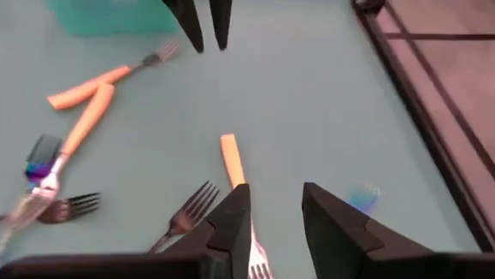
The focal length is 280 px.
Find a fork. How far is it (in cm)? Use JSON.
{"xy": [261, 276], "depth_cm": 29.3}
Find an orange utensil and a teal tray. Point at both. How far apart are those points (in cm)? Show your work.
Orange utensil: at (65, 99), depth ≈ 35.0 cm
Teal tray: at (90, 17), depth ≈ 40.7 cm
Difference in the image plane ≈ 13.3 cm
Depth difference = 40.7 − 35.0 = 5.7 cm
Straight-line distance = √(difference in the image plane² + depth difference²) = √(13.3² + 5.7²) = 14.5 cm
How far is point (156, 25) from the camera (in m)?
0.44
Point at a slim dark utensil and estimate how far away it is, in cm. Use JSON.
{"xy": [189, 215], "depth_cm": 31.2}
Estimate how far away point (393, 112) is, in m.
0.44
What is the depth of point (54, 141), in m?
0.33
